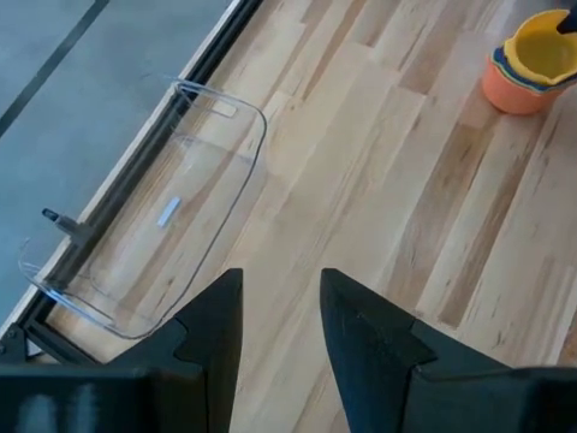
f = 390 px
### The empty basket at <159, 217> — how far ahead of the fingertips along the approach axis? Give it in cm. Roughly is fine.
Roughly 36 centimeters.

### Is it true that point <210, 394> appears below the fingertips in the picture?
Yes.

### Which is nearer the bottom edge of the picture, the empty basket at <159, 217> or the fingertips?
The fingertips.

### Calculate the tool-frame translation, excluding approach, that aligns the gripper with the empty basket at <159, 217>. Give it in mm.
126 millimeters to the left / 107 millimeters down.

